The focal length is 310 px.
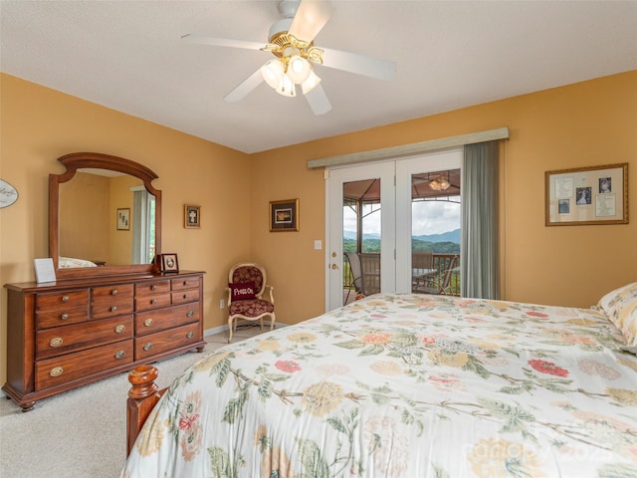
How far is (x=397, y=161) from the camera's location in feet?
11.8

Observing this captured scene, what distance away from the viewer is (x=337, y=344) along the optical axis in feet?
4.26

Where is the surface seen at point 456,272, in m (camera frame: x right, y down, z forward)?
(1.45, 0.35, 3.25)

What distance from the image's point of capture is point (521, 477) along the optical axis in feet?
2.11

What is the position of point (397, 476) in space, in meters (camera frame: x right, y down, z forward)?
(0.18, 0.55, 0.72)

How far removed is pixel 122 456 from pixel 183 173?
3.01m

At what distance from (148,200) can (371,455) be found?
3518mm

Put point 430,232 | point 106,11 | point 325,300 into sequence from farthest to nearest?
point 325,300, point 430,232, point 106,11

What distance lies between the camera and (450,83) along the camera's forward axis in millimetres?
2670

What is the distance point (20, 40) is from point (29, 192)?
118cm

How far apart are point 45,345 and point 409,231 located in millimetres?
3406

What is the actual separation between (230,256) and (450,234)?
296 centimetres

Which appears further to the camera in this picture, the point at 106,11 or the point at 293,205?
the point at 293,205

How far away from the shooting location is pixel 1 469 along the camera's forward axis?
169 cm

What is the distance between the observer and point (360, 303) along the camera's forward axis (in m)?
2.21

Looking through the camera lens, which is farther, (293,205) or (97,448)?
(293,205)

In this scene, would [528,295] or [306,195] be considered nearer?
[528,295]

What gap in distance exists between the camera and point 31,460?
69.3 inches

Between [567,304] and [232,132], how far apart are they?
396cm

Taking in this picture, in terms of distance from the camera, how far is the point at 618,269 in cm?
252

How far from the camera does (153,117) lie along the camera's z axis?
3.40 m

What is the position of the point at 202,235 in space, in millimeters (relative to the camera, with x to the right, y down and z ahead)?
(-1542, -46, 4117)

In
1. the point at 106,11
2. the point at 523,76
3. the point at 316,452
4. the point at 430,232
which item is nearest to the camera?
the point at 316,452
